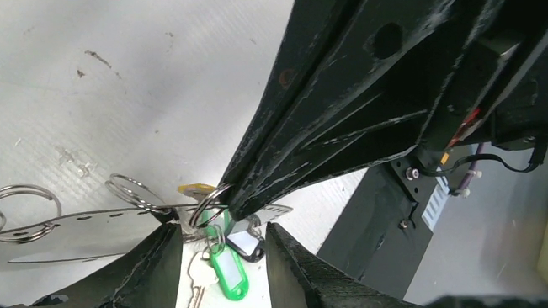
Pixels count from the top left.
Input: in the photo, does the black tag at column 245, row 246 have to go down or up to get to the silver key at column 195, row 296?
Output: Down
Input: Quick one: left or right to back the gripper off from the black tag at column 245, row 246?
Output: Left
Input: Quick check: is the silver key at column 195, row 296 left or right of the hand in the frame?
Output: Left
Input: Would the green tag at column 228, row 271 be close enough for the gripper if its fingertips can move just 270 millimeters? Write 1 for yes and 0 for no.
Output: 1
